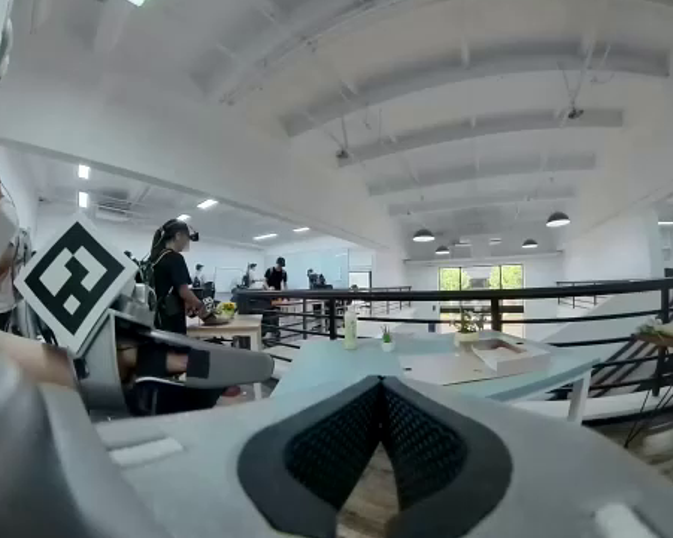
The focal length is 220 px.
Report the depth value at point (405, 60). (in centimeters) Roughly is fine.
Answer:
Approximately 208 cm.
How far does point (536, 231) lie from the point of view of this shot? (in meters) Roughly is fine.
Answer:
It's roughly 5.04 m from the lens.
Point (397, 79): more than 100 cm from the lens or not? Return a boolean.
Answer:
true
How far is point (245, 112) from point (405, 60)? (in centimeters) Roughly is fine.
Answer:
Approximately 232 cm.
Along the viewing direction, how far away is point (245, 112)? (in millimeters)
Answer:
2946 mm or so.
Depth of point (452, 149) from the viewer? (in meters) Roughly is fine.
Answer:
Estimated at 3.83 m.
